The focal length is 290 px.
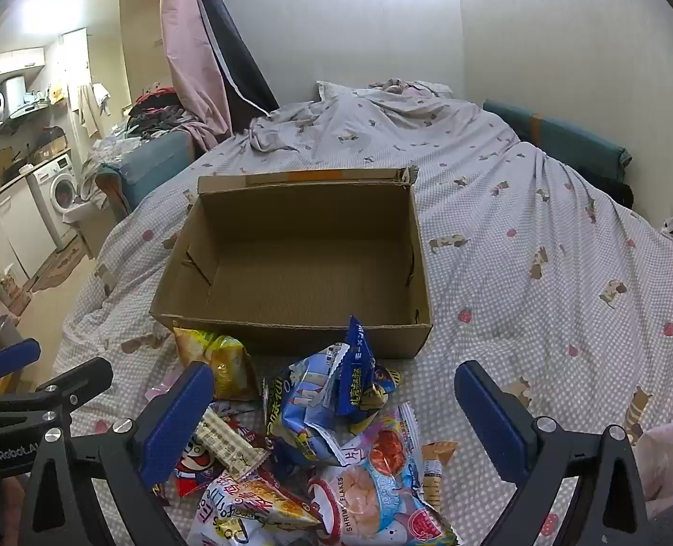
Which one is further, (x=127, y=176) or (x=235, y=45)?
(x=235, y=45)

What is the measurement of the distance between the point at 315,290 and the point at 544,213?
449mm

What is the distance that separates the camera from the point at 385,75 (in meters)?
1.41

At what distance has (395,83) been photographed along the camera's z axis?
1259mm

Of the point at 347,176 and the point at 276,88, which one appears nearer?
the point at 347,176

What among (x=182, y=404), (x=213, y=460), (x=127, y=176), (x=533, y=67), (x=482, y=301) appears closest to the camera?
(x=182, y=404)

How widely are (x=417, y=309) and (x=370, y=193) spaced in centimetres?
14.9

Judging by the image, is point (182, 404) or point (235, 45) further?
point (235, 45)

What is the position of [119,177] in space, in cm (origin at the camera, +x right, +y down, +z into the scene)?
(-44.8, -20.1, 45.9)

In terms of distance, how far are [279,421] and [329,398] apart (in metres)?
0.04

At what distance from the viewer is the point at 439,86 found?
131.7 centimetres

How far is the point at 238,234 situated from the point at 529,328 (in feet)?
1.37

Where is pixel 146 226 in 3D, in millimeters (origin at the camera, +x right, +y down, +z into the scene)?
(-386, -97, 497)

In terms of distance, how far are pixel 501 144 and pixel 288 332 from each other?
0.96 meters

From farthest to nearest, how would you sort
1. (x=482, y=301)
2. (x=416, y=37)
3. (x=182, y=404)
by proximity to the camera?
1. (x=416, y=37)
2. (x=482, y=301)
3. (x=182, y=404)

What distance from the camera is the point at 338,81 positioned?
55.68 inches

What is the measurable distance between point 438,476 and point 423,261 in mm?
194

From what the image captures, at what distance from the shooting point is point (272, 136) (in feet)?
3.38

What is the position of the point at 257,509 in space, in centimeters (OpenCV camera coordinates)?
(-4.9, 14.8, 13.4)

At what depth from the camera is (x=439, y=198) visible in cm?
57.5

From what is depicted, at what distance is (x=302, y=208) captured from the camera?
370 mm

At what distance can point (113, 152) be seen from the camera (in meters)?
0.69

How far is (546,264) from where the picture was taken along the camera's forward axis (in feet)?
1.16
